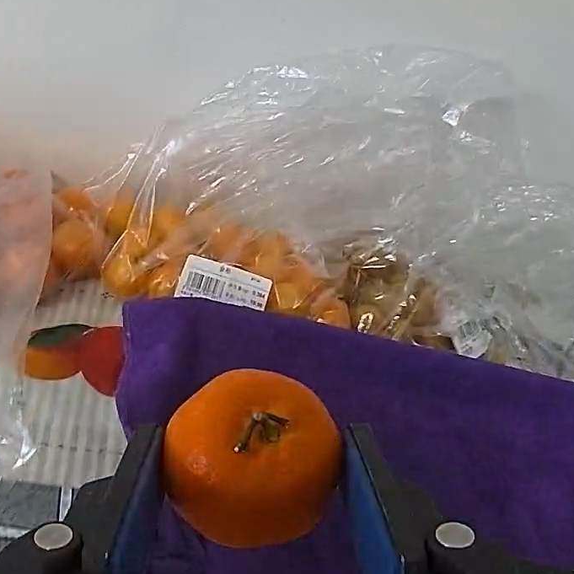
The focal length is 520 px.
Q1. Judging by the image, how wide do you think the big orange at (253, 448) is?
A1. The width of the big orange at (253, 448) is 0.037m.

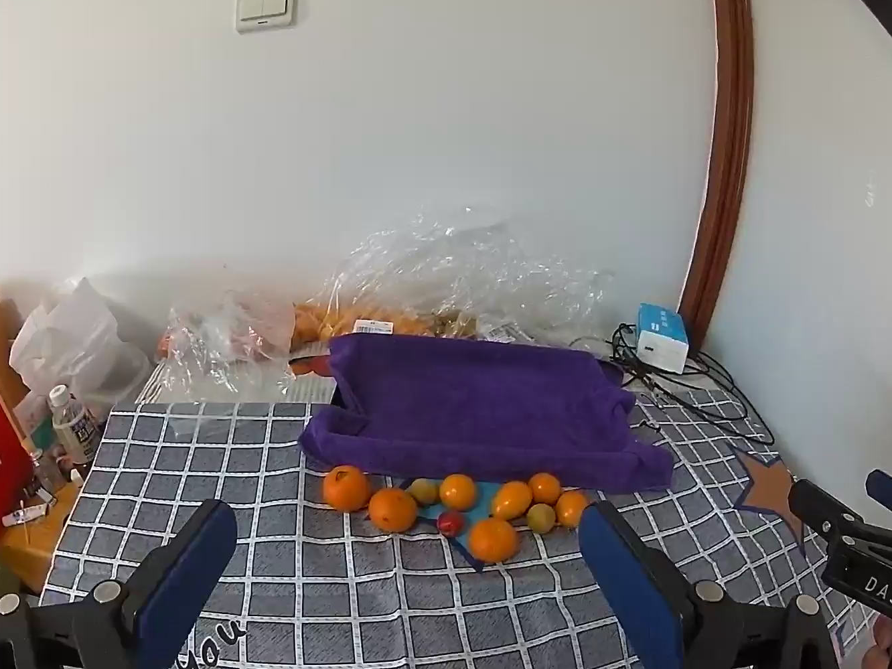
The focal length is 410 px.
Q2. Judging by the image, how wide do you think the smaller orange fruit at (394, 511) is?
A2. The width of the smaller orange fruit at (394, 511) is 0.042m.

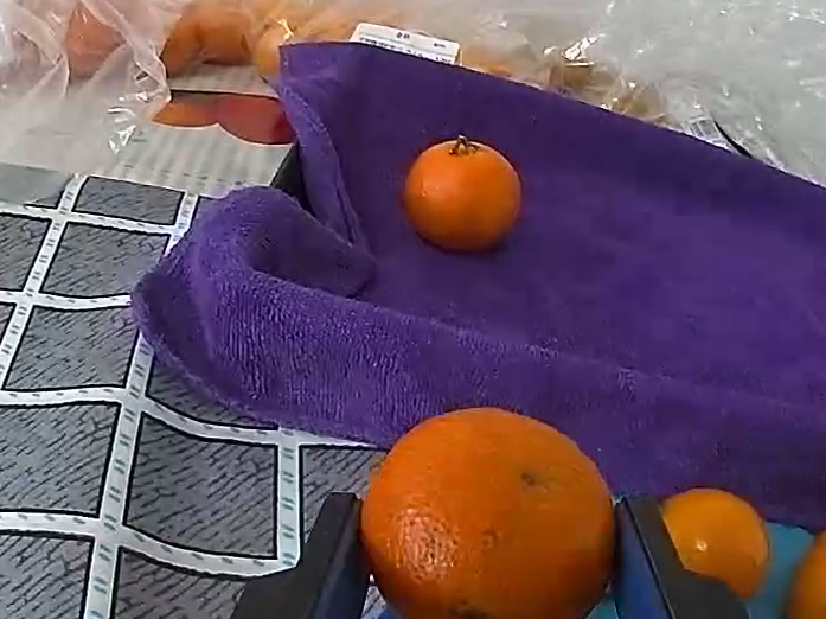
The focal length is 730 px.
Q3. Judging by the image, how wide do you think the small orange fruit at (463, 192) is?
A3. The width of the small orange fruit at (463, 192) is 0.041m.

